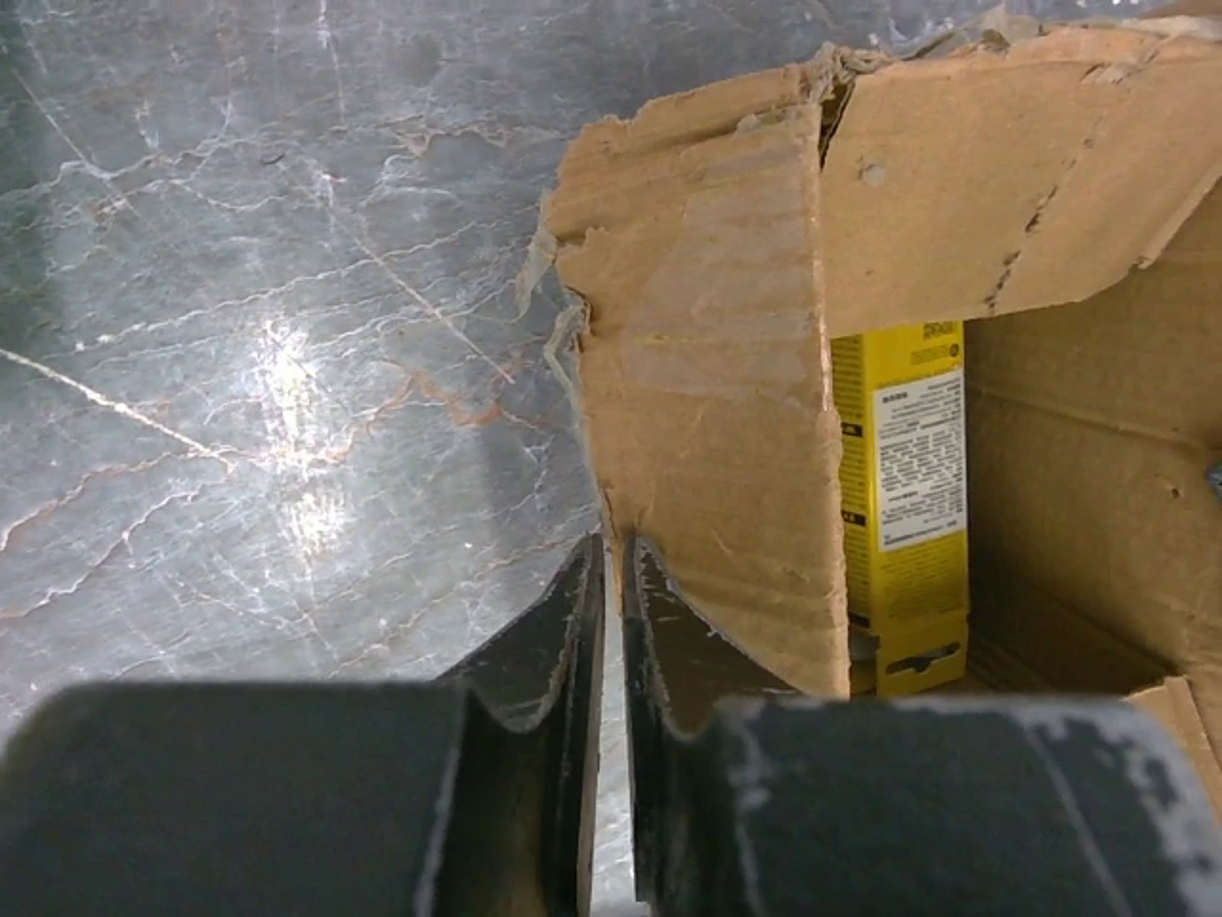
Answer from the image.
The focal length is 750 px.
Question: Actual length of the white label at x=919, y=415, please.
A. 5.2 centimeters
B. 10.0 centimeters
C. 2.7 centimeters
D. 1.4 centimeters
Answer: A

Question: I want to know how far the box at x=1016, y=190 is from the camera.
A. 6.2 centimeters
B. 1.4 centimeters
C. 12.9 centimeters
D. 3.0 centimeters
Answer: C

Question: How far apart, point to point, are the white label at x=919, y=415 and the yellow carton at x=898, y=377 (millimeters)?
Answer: 15 millimeters

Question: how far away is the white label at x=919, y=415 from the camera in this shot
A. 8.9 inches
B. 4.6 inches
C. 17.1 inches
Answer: A

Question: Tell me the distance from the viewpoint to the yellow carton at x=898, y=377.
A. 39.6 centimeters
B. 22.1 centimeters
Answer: B

